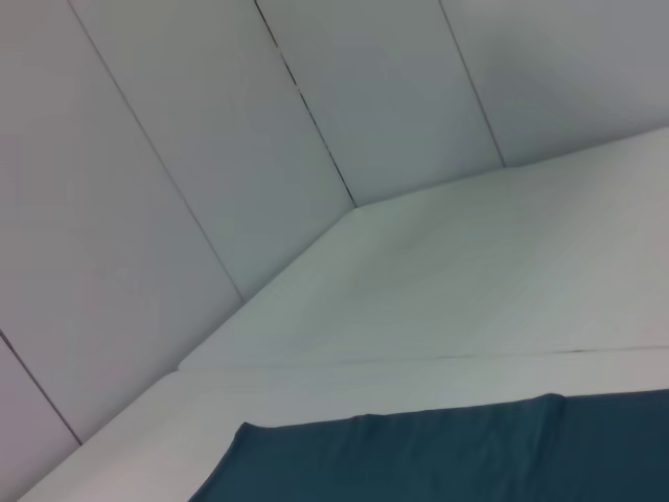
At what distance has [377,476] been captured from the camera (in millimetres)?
563

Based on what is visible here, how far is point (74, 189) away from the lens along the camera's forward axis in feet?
3.368

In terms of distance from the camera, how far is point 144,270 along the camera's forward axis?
3.598ft

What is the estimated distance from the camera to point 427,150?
1273mm

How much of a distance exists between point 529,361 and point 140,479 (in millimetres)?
491

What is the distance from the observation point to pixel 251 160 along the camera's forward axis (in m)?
1.281

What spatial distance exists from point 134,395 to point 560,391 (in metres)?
0.743

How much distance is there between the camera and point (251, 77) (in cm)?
129.7

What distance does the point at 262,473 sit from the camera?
0.658 m

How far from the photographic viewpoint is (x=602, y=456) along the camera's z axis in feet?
1.496

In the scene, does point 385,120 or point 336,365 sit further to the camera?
point 385,120

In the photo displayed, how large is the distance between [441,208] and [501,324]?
1.625 feet

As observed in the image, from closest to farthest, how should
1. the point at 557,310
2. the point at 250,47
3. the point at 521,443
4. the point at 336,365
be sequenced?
the point at 521,443 → the point at 557,310 → the point at 336,365 → the point at 250,47

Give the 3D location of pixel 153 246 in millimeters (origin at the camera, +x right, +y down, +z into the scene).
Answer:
(-328, -11, 1113)

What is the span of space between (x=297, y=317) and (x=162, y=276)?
0.269 metres

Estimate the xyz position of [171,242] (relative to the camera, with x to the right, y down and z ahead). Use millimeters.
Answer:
(-302, -19, 1138)

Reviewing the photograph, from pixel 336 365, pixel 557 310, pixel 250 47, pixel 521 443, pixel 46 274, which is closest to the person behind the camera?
pixel 521 443

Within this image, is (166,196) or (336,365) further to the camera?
(166,196)

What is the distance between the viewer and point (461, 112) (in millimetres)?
1185

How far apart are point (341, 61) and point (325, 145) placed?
211mm

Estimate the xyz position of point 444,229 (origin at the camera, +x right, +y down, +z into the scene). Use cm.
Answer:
(17.4, -3.9, 105.9)

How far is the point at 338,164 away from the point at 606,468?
3.484 feet
